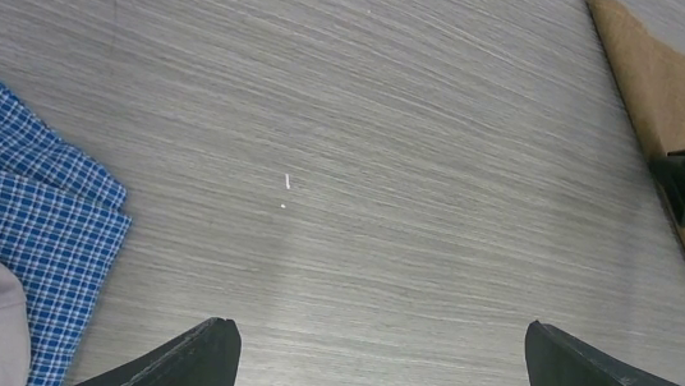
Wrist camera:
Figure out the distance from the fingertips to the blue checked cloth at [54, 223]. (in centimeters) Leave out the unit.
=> 23
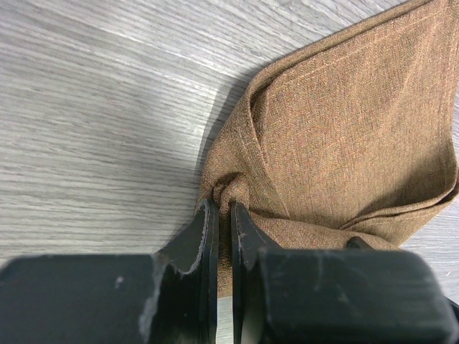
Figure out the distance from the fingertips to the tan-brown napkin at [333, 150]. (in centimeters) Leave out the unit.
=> 9
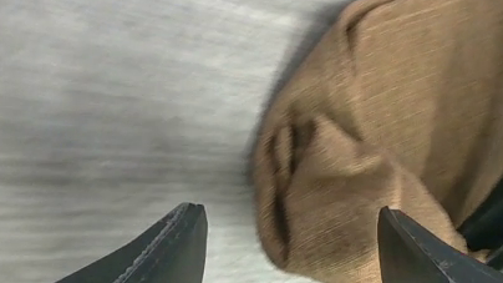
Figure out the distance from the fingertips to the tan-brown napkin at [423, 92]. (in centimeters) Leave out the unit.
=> 10
